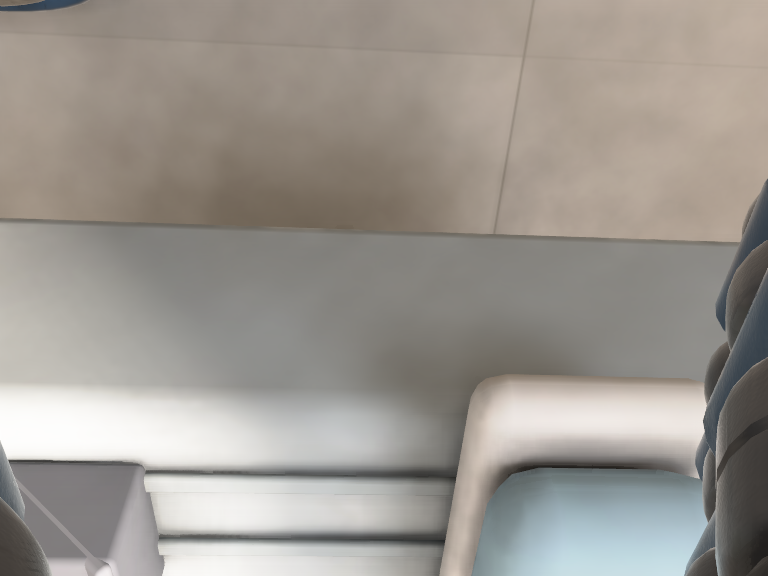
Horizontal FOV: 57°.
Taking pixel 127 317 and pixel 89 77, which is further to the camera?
pixel 89 77

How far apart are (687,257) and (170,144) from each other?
33.31 inches

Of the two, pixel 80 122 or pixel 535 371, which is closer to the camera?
pixel 535 371

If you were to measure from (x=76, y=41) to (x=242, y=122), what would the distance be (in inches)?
10.11

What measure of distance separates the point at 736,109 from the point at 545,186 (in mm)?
313

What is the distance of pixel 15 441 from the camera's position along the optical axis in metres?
0.359

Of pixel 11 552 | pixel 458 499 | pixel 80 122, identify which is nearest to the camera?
pixel 11 552

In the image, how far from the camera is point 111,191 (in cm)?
115.9

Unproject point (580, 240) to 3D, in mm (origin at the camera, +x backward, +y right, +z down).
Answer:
(-525, 146, -35)

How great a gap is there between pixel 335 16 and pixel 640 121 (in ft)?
1.647

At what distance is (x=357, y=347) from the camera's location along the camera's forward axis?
1.341 ft

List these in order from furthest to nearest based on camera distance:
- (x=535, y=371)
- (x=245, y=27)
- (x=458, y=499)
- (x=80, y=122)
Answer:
(x=80, y=122), (x=245, y=27), (x=535, y=371), (x=458, y=499)

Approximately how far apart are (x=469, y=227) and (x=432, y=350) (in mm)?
829

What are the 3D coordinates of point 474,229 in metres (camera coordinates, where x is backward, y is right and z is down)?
(-1.221, 0.157, -0.101)

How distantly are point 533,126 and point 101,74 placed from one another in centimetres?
66.2

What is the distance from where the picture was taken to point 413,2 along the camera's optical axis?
3.284 feet

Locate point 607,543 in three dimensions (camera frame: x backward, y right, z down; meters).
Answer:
(-0.284, 0.090, 0.103)

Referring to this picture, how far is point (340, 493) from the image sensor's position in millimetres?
372

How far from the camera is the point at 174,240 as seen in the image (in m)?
0.492

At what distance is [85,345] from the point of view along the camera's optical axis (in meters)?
0.397

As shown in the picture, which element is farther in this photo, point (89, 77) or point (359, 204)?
point (359, 204)

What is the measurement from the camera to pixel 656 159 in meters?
1.154

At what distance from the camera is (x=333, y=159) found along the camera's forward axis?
113.7 cm
